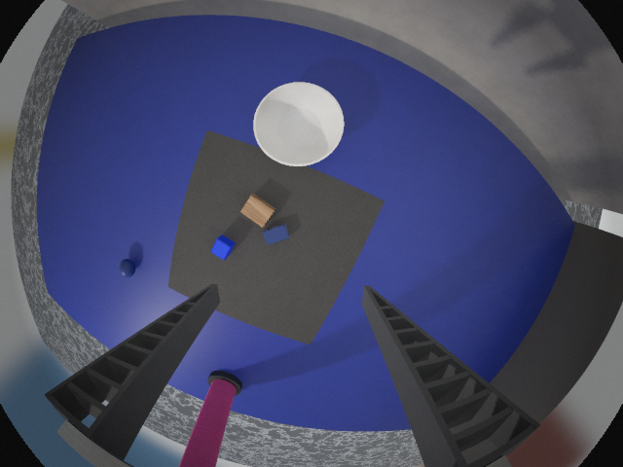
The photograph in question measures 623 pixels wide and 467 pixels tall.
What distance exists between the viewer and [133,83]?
0.274 meters

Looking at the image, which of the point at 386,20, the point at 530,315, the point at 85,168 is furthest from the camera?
the point at 530,315

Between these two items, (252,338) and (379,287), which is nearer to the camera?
(379,287)

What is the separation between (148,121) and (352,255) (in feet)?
1.507

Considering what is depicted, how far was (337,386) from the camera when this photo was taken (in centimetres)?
45.5

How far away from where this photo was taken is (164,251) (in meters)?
0.362

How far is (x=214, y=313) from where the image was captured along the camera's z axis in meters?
0.395

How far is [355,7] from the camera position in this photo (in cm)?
25.2

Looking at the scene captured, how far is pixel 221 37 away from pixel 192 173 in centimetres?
26.7

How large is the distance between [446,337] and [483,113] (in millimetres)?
587

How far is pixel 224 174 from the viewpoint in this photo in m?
0.331

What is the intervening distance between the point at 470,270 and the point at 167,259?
62.3cm

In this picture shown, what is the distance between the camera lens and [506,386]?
43.4 centimetres

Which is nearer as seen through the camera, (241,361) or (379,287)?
(379,287)

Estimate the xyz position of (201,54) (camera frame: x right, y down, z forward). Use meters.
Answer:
(-0.199, -0.325, 0.273)

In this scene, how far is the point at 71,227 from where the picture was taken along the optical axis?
34.2cm

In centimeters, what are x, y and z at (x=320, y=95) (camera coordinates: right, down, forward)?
(1.3, -20.0, 27.8)

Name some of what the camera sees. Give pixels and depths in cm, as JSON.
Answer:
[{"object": "block", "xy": [275, 233], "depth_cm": 34.3}, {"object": "ball", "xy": [127, 268], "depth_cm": 33.6}, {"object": "bowl", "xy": [298, 124], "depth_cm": 31.1}, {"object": "cube", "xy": [223, 247], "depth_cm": 33.3}]
